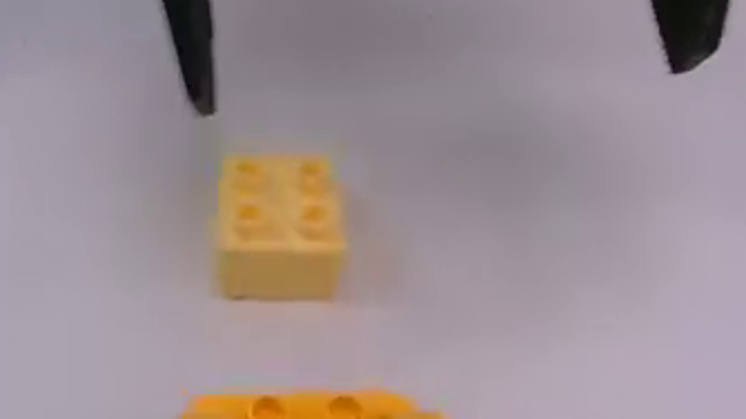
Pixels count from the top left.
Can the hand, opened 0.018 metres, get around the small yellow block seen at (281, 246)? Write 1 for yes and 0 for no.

0

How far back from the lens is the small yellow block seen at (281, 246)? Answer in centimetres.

21.5 centimetres

